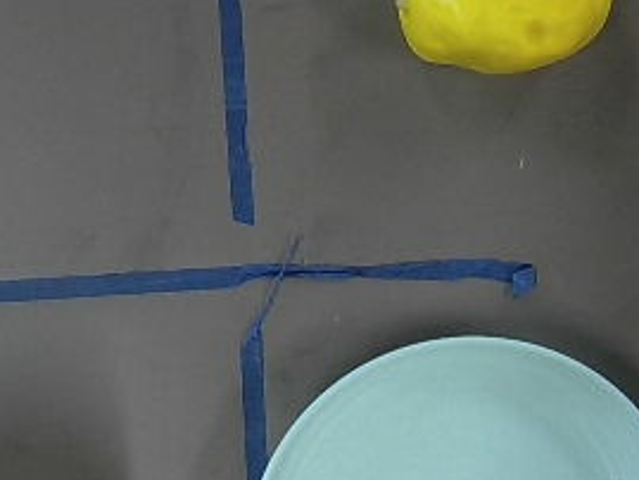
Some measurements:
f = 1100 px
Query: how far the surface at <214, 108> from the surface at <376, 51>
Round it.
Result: 8 centimeters
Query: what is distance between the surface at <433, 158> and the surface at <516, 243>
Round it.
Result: 6 centimeters
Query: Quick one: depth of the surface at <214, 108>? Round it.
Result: 49 centimeters
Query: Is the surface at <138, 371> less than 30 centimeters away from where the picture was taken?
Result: No
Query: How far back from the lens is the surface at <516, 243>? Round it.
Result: 51 centimeters
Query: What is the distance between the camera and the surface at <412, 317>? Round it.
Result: 51 centimeters
